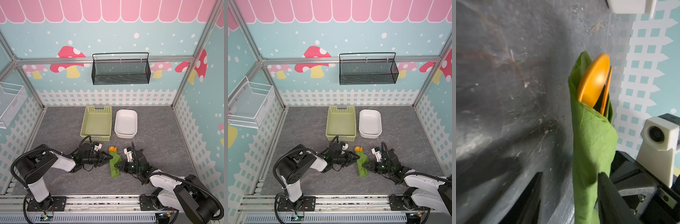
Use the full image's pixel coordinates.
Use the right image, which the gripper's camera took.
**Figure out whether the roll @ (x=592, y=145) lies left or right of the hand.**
right

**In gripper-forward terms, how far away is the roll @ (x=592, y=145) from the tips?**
~0.9 centimetres

